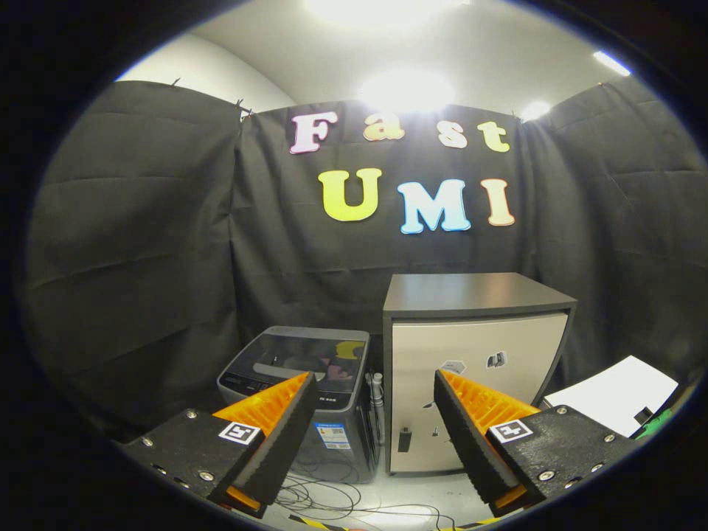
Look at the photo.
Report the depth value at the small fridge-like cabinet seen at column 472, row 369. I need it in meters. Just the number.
0.364
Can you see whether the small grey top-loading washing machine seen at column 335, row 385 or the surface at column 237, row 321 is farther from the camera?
surface at column 237, row 321
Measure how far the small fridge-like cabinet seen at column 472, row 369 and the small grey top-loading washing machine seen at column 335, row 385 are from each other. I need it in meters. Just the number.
0.331
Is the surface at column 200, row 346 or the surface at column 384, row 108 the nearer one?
surface at column 200, row 346
